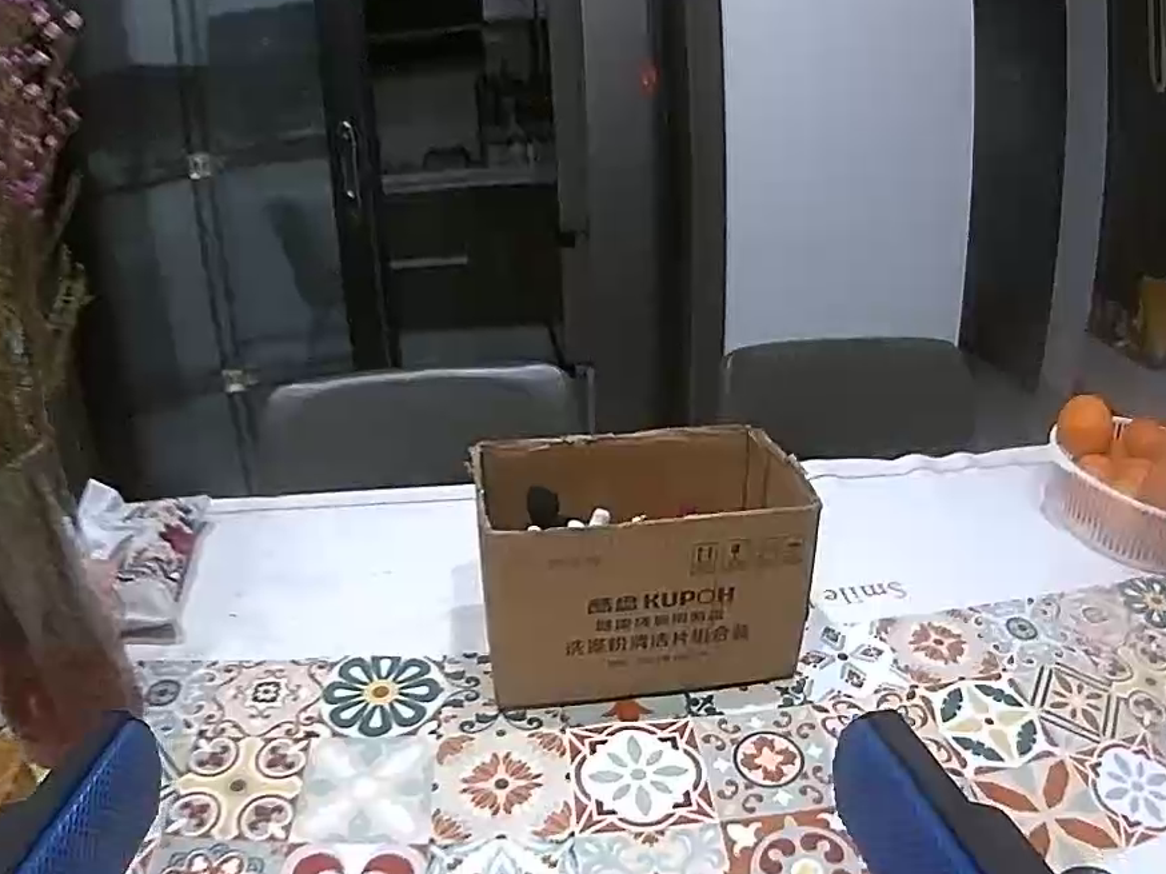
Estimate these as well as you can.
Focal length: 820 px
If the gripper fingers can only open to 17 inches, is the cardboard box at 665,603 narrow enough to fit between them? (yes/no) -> yes
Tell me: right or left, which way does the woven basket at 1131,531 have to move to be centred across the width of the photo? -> left
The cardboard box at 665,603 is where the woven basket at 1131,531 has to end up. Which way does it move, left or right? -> left
